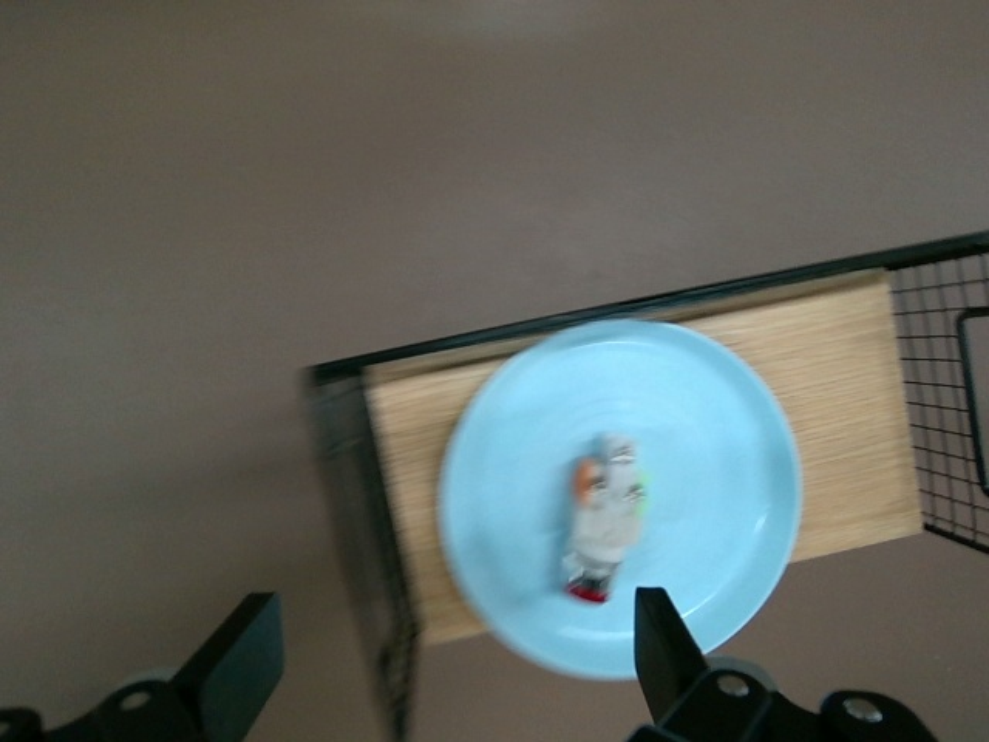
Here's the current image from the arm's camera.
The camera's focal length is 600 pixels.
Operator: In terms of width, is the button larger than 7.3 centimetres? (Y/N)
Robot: N
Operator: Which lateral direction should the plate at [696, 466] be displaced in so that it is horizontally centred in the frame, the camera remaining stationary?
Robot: left
